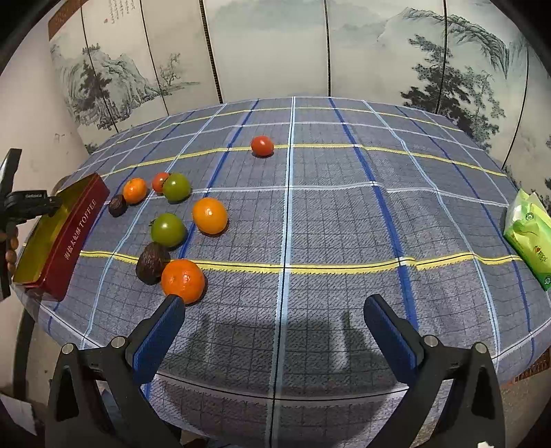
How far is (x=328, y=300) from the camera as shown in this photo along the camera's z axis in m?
0.159

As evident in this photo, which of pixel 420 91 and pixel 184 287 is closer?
pixel 184 287

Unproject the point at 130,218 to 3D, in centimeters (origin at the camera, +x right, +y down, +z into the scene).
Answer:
(-20.6, -2.3, 25.3)

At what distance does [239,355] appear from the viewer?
138 millimetres

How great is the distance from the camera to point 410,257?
0.544 feet

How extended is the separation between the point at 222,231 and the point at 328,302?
127mm

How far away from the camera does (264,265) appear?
7.31 inches

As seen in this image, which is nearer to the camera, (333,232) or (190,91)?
(333,232)

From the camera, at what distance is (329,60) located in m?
0.643

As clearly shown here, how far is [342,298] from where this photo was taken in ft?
0.521

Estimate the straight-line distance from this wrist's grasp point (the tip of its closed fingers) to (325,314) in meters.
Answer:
0.051

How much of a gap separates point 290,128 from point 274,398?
40.8 cm

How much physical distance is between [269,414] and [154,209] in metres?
0.270

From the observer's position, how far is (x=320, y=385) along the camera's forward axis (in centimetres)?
11.7

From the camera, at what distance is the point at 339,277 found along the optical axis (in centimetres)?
17.1

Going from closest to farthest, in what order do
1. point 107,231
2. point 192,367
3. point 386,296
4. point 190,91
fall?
point 192,367, point 386,296, point 107,231, point 190,91

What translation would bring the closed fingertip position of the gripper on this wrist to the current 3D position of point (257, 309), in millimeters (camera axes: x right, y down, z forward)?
(-14, 23, 32)

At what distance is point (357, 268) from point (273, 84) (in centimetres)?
90.8

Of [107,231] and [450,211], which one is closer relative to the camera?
[450,211]

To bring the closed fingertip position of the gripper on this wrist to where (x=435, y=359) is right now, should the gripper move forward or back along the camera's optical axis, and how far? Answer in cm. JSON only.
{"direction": "back", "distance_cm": 8.1}

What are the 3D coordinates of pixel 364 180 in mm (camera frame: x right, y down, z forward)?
(114, -68, 244)

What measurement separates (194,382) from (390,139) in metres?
0.451

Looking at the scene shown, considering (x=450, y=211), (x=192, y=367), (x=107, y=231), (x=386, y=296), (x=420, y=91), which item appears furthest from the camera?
(x=420, y=91)

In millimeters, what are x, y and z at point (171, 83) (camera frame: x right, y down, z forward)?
(-573, -843, 860)

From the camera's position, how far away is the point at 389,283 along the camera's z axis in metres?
0.159

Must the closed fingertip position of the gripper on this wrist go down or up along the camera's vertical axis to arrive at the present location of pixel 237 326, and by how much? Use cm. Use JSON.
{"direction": "down", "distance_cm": 3.6}

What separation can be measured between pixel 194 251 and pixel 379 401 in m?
0.211
